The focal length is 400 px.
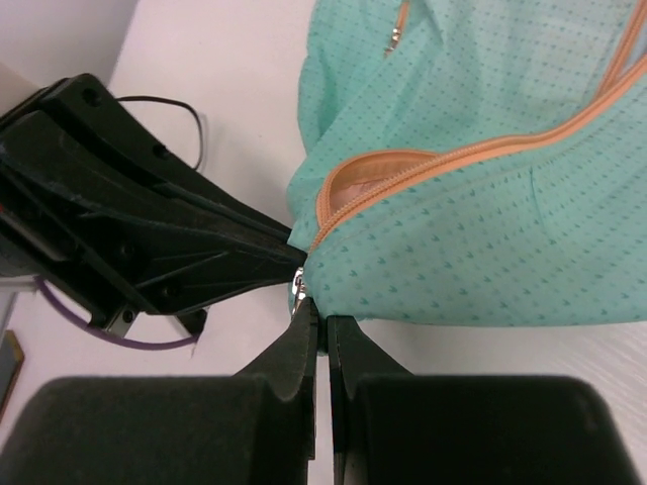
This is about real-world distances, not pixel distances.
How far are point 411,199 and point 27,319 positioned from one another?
2.355ft

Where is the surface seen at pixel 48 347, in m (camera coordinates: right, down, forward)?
(-0.411, 0.159, 0.596)

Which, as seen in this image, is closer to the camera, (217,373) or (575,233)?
(575,233)

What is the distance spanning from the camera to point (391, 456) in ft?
0.104

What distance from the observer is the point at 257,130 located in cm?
38.6

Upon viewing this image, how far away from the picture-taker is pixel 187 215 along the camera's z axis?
165mm

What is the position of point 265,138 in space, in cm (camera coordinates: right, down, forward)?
(-5.5, -9.6, 37.9)

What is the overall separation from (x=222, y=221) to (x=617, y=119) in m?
0.208

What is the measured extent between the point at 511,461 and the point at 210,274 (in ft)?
0.563

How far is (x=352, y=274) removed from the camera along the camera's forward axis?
0.453 feet

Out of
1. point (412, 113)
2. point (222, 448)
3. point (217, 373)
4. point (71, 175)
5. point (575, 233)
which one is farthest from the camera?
point (217, 373)

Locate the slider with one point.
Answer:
(299, 286)

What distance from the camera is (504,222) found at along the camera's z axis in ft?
0.591

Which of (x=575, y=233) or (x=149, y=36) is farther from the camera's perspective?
(x=149, y=36)

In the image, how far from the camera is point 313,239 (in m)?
0.158

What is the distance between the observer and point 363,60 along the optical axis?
0.309 meters

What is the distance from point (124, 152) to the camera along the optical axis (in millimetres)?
162

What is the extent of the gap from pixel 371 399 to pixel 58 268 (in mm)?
178
